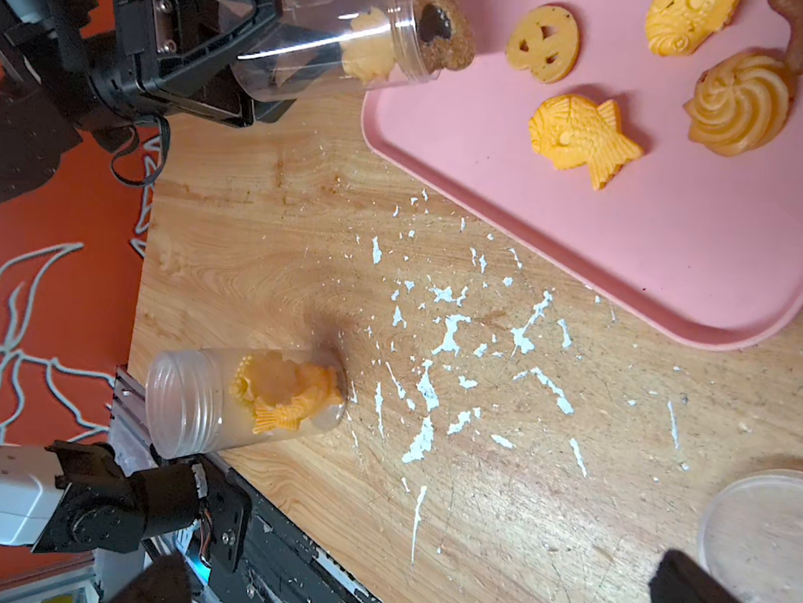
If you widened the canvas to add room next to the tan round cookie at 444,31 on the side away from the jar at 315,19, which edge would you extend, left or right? right
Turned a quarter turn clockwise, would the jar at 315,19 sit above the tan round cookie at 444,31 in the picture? yes
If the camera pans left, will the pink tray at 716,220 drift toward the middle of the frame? no
